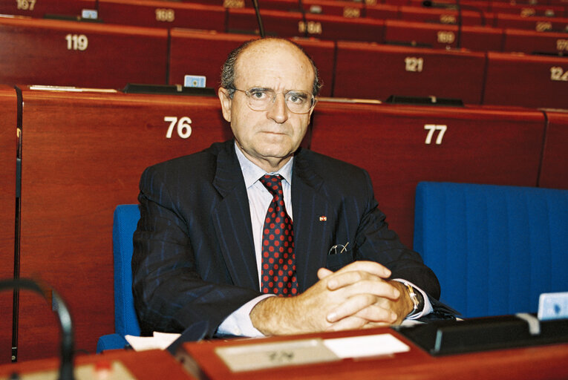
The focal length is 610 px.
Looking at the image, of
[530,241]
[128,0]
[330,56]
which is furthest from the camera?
[128,0]

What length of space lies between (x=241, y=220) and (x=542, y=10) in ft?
26.5

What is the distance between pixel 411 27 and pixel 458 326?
17.9 feet

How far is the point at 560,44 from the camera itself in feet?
19.1

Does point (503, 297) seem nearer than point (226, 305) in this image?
No

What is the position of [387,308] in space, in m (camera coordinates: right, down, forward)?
(0.23, 0.26, 1.37)

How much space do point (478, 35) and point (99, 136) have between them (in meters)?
5.00

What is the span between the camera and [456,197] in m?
1.90

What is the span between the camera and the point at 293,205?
1678 millimetres

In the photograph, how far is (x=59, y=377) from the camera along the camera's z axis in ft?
1.88

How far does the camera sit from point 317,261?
161 centimetres

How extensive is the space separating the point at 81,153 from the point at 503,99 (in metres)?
3.08

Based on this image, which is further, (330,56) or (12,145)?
(330,56)

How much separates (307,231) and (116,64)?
209cm

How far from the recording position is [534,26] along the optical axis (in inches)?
287

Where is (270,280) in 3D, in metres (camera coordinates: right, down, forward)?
(-0.03, 0.23, 1.57)

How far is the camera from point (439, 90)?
154 inches

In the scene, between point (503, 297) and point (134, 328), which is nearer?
point (134, 328)

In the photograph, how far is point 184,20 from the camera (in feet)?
17.5

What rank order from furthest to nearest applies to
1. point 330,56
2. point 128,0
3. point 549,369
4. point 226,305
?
point 128,0 → point 330,56 → point 226,305 → point 549,369

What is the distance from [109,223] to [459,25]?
4841mm

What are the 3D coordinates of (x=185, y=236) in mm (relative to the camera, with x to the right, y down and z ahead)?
(-245, 115, 1515)

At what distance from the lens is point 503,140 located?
2.13m
